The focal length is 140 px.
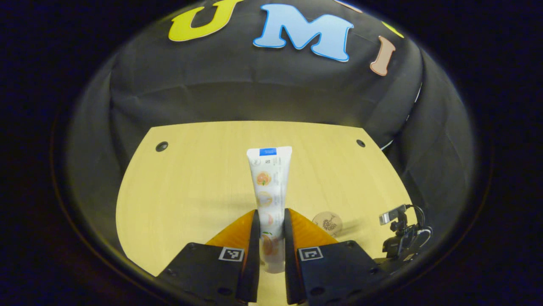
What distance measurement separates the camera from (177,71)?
1.125ft

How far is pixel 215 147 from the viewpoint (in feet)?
1.453

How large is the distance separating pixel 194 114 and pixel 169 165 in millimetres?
307

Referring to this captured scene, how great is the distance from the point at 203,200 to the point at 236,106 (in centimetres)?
45.1

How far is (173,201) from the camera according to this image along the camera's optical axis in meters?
0.274

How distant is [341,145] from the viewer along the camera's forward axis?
56.2 centimetres

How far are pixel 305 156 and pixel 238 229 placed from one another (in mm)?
415

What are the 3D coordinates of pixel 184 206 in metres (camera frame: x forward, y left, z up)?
(0.274, 0.229, -0.155)

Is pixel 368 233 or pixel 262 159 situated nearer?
pixel 262 159

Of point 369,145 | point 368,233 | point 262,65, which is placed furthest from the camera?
point 369,145

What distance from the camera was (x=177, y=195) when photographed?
0.954ft

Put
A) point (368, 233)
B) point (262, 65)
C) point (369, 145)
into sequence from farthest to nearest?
point (369, 145)
point (262, 65)
point (368, 233)

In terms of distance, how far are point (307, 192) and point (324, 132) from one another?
38.4 cm

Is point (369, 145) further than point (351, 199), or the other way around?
point (369, 145)

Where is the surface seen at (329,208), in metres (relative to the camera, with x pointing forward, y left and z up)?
(0.335, -0.169, -0.180)

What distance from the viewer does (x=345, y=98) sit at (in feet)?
1.805

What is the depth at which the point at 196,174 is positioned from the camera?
13.88 inches

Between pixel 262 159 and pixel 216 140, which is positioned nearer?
pixel 262 159

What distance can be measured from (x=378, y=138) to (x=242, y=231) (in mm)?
1037

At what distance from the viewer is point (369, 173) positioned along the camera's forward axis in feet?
1.515

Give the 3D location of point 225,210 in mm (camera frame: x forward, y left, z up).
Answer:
(295, 114, -158)

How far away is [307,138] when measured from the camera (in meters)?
0.557

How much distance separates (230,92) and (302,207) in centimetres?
55.0
